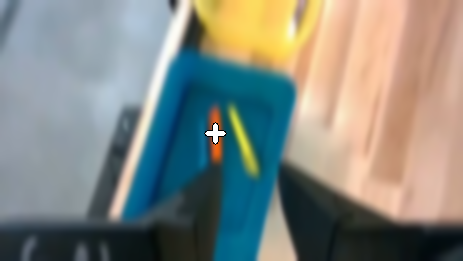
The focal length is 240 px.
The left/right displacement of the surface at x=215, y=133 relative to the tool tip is 3 centimeters to the left.
